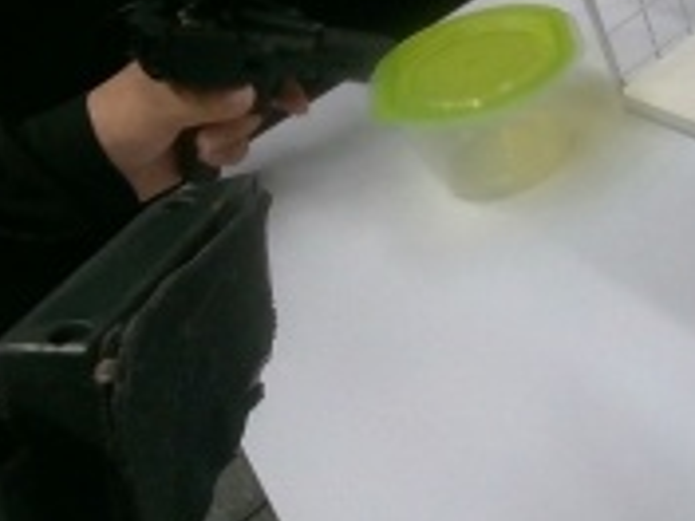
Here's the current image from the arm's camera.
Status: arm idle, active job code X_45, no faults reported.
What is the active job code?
X_45
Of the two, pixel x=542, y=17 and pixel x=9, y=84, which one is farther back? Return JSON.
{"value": "pixel x=9, y=84"}
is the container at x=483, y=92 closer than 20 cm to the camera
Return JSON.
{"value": false}
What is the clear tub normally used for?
It is normally used for storing food.
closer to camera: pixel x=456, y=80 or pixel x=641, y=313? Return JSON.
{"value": "pixel x=641, y=313"}
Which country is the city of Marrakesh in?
Marrakesh is in Morocco.
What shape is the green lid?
Round
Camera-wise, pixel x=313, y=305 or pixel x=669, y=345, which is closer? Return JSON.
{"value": "pixel x=669, y=345"}
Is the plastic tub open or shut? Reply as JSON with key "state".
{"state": "shut"}
